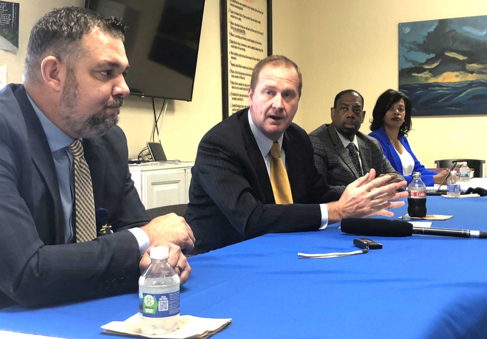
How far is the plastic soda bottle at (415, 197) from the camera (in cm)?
214.8
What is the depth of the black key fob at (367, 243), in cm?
153.1
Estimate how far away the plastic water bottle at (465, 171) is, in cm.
414.8
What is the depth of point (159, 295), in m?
0.821
